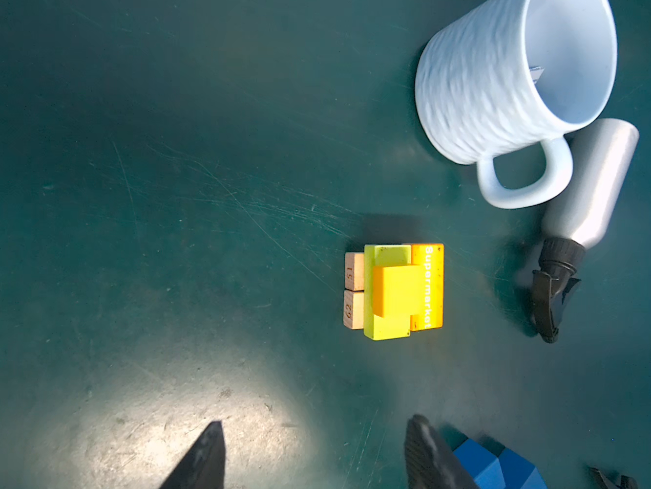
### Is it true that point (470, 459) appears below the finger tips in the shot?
Yes.

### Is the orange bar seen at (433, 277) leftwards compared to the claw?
no

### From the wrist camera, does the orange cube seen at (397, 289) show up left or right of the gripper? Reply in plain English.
Compared with the jaws, the orange cube seen at (397, 289) is off to the right.

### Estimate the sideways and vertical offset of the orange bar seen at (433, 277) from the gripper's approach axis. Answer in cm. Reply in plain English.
The in-plane displacement from the gripper axis to the orange bar seen at (433, 277) amounts to 8.8 cm right and 3.8 cm down.

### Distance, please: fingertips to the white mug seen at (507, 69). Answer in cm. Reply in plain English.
Straight-line range from the fingertips to the white mug seen at (507, 69): 20.7 cm.

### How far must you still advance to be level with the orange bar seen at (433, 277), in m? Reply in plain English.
In the gripper's forward direction, the gap from the tips to the orange bar seen at (433, 277) measures 0.139 m.

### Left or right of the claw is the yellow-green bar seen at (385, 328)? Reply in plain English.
Measured against the claw, the yellow-green bar seen at (385, 328) lies right.

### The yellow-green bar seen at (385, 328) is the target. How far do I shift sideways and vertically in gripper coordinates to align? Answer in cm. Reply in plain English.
To line the gripper up with the yellow-green bar seen at (385, 328) in its own frame, it should move 5.0 cm right and 5.9 cm down.

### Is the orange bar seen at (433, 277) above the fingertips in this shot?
Yes.

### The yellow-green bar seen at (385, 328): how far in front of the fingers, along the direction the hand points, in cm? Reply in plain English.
The forward offset of the yellow-green bar seen at (385, 328) from the gripper's fingertips along the gripper's pointing direction is 11.3 cm.

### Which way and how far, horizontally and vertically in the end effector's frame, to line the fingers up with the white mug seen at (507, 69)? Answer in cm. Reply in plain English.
In the gripper frame, pointing the fingers straight at the white mug seen at (507, 69) calls for a shift of 11.4 cm right and 8.7 cm up.

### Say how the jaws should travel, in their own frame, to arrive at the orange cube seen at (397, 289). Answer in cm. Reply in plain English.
Measured from the fingertips in the tool frame, the orange cube seen at (397, 289) lies 5.5 cm right, 3.0 cm down and 11.3 cm forward.

